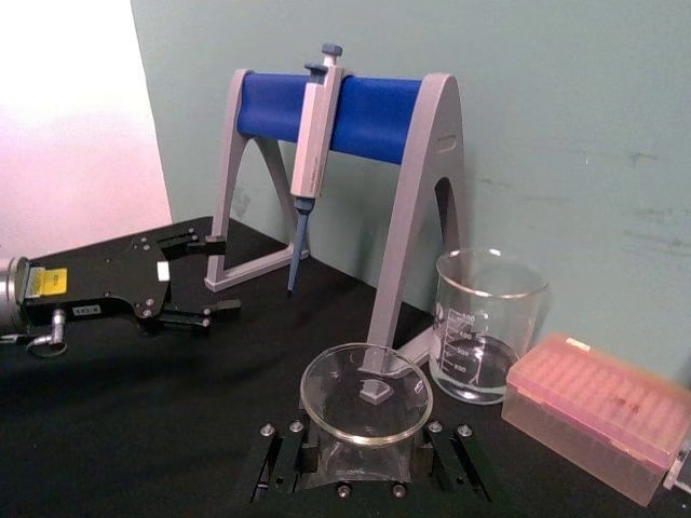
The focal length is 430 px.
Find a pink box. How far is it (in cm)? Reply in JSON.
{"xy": [610, 416], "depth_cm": 30.5}
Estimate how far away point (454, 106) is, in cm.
33.4
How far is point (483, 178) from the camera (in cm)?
42.0
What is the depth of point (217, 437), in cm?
34.7
